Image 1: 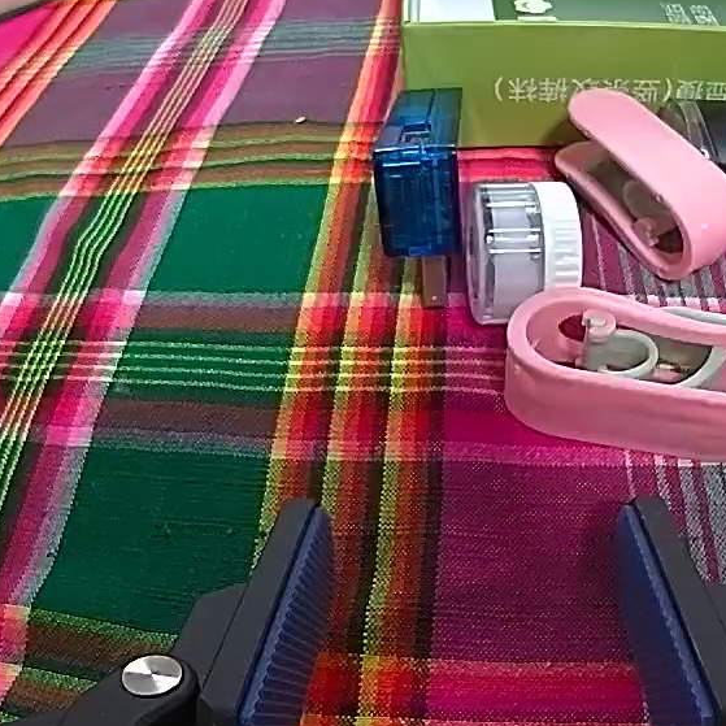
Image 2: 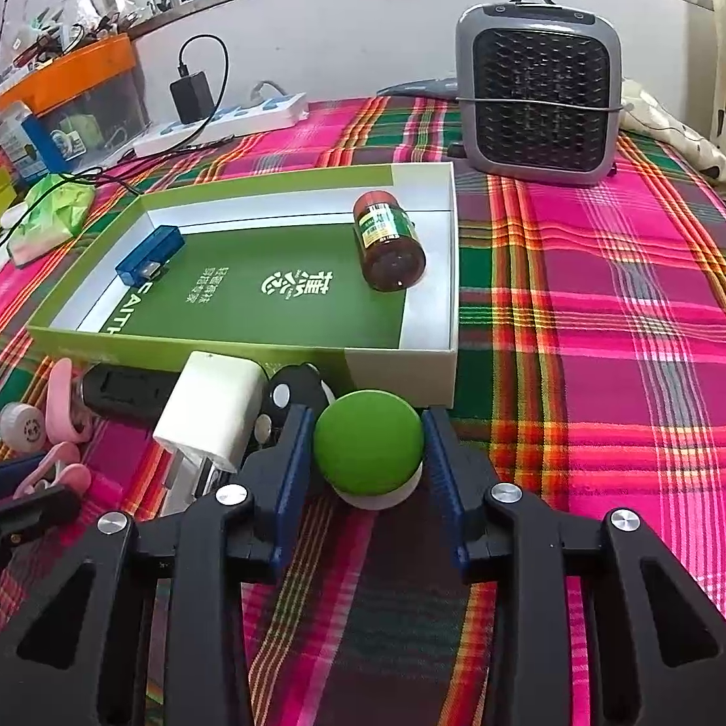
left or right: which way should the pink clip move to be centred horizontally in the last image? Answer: right
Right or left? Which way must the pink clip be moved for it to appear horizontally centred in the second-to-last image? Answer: left
